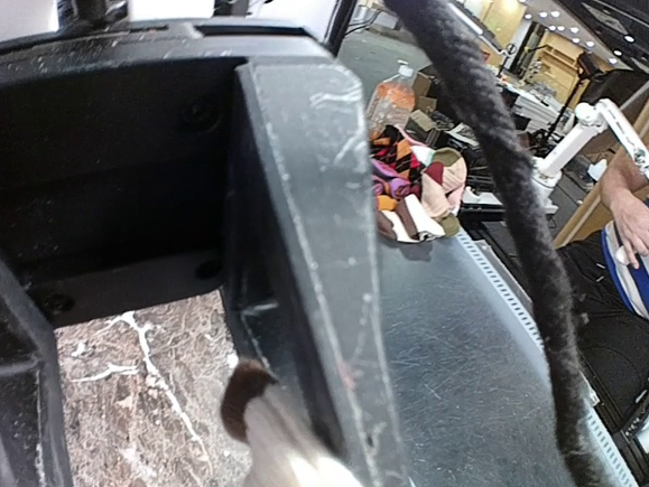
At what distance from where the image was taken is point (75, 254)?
0.226ft

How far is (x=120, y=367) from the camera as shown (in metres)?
0.34

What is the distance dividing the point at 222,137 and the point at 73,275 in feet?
0.15

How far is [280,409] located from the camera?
59 mm

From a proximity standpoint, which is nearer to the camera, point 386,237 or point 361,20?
point 386,237

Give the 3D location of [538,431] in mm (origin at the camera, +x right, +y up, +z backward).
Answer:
(293, -251, -423)

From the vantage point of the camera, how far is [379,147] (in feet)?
2.51

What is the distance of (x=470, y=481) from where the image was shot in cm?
34.9

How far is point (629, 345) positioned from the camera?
0.64 m

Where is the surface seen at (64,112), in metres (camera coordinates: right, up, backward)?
(-0.041, 0.021, -0.049)

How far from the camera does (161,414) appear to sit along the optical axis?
317mm

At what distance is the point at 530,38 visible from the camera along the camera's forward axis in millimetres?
4518

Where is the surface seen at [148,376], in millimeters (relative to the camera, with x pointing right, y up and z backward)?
(-175, -133, -341)

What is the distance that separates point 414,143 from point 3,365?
31.16 inches

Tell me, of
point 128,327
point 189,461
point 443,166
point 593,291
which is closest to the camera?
point 189,461

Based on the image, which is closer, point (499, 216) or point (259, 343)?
point (259, 343)

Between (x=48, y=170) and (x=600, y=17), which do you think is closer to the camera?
(x=48, y=170)

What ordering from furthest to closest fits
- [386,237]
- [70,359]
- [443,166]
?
[443,166] > [386,237] > [70,359]

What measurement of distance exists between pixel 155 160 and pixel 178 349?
14.07 inches

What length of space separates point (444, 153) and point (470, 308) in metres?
0.31

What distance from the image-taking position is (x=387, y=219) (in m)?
0.65

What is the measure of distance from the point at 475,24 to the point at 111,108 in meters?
0.69

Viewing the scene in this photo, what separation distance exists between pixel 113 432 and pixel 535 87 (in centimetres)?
505.7
